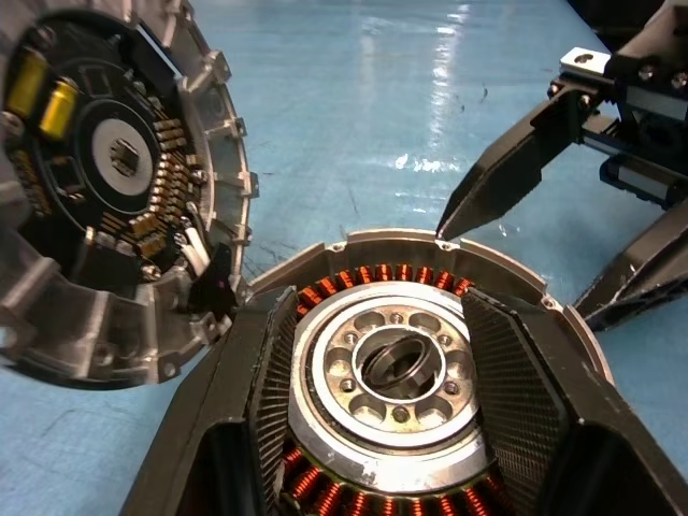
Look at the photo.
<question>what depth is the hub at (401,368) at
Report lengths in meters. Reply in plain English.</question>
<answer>The distance between the lens and the hub at (401,368) is 0.115 meters.</answer>
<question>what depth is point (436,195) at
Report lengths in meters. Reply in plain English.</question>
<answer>The distance between the lens and point (436,195) is 0.217 meters.</answer>
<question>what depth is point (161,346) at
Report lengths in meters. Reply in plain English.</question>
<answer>The distance between the lens and point (161,346) is 0.092 meters.</answer>
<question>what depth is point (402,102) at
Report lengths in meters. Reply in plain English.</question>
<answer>The distance between the lens and point (402,102) is 0.305 meters.</answer>
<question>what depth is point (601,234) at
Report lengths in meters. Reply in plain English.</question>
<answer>The distance between the lens and point (601,234) is 0.188 meters.</answer>
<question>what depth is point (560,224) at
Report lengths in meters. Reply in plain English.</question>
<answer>The distance between the lens and point (560,224) is 0.195 meters.</answer>
